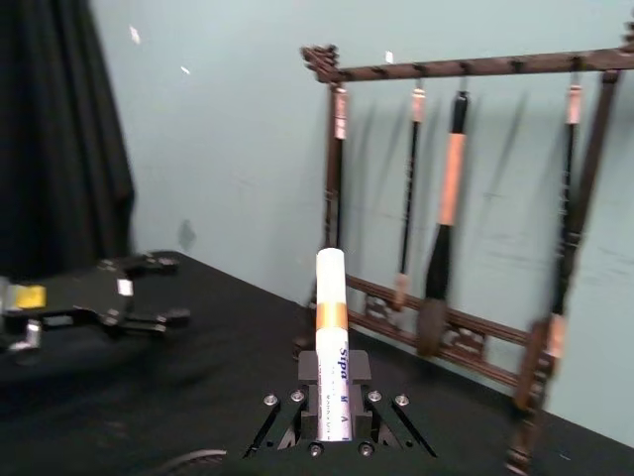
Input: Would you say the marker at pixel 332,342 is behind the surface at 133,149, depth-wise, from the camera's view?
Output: no
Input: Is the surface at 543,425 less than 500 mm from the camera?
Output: yes
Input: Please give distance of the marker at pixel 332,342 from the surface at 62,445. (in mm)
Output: ~344 mm
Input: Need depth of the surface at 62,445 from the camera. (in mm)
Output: ~356 mm
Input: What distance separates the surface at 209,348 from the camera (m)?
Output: ~0.511 m
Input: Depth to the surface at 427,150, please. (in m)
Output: ~0.432 m
